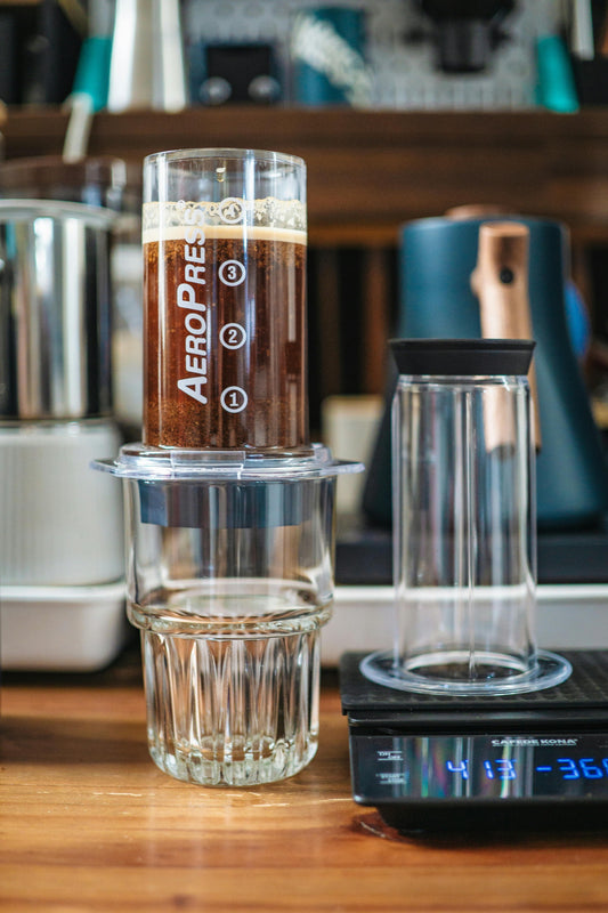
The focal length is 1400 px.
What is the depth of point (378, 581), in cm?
77.5
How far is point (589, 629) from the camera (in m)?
0.771
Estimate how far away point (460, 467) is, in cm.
72.2
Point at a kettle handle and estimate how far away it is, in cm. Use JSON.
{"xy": [505, 290], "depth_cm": 73.0}
